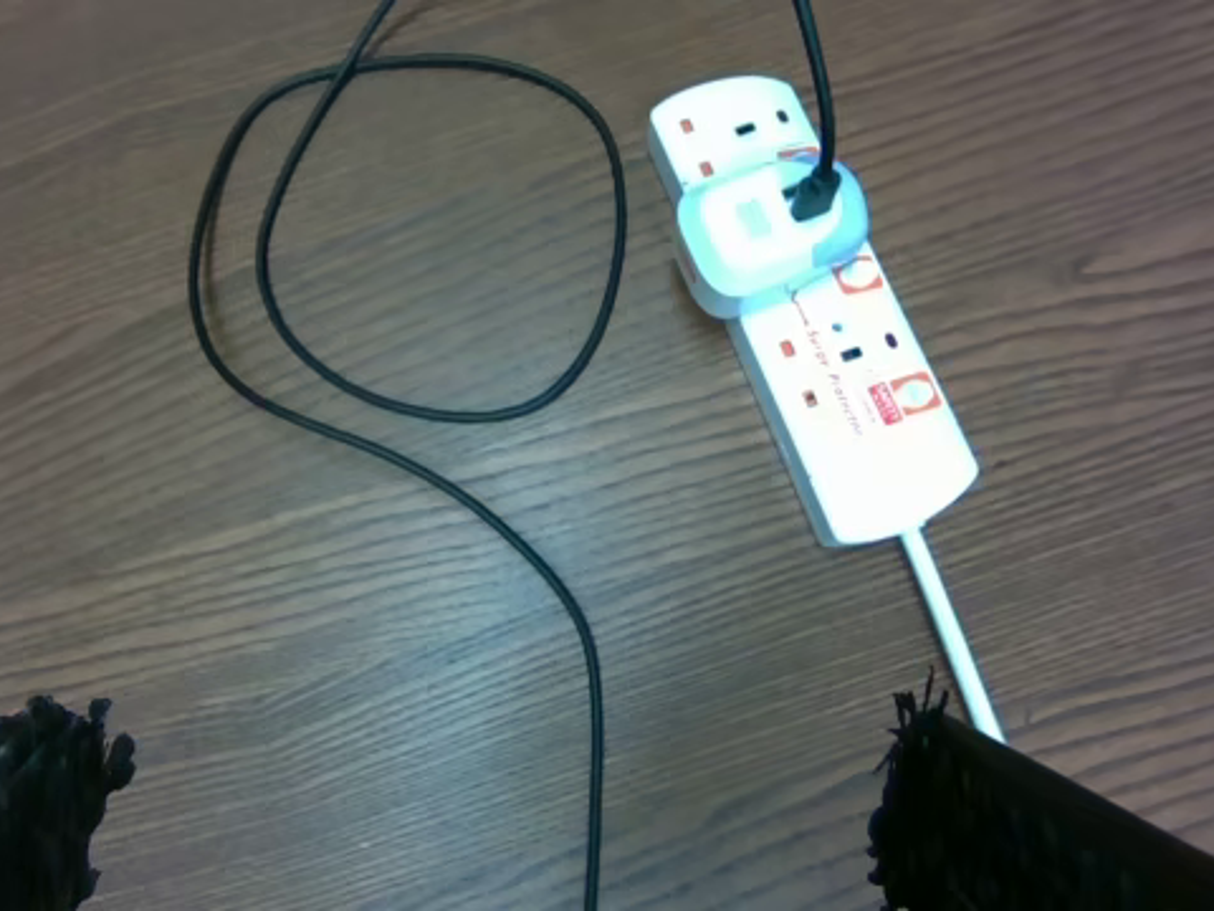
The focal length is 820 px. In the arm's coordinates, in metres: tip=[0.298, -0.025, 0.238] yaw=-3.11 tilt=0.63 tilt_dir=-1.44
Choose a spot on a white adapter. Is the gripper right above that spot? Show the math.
White adapter: at (775, 229)
Where the gripper would land: (547, 652)
Error right in the picture ≈ 0.087 m
Error up in the picture ≈ 0.157 m
Picture right, in the arm's axes = (cos(yaw), sin(yaw)) = (cos(-3.11), sin(-3.11)) = (-1.000, -0.032)
Picture up, in the arm's axes = (-sin(yaw), cos(yaw)) = (0.032, -1.000)
Move = error right × picture right + error up × picture up = 0.087 × (-1.000, -0.032) + 0.157 × (0.032, -1.000) = (-0.082, -0.160) m
Target = tip + move = (0.298, -0.025) + (-0.082, -0.160) = (0.216, -0.185) m
Distance to move = √((-0.082)² + (-0.160)²) = 0.180 m
Lined up (within 0.02 m)? 0.180 ≥ 0.02, so no
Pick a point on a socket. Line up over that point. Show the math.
Socket: at (851, 380)
Where the gripper would land: (547, 652)
Error right in the picture ≈ 0.121 m
Error up in the picture ≈ 0.107 m
Picture right, in the arm's axes = (cos(yaw), sin(yaw)) = (cos(-3.11), sin(-3.11)) = (-1.000, -0.032)
Picture up, in the arm's axes = (-sin(yaw), cos(yaw)) = (0.032, -1.000)
Move = error right × picture right + error up × picture up = 0.121 × (-1.000, -0.032) + 0.107 × (0.032, -1.000) = (-0.118, -0.111) m
Target = tip + move = (0.298, -0.025) + (-0.118, -0.111) = (0.180, -0.136) m
Distance to move = √((-0.118)² + (-0.111)²) = 0.162 m
Lined up to begin with (within 0.02 m)? 0.162 ≥ 0.02, so no
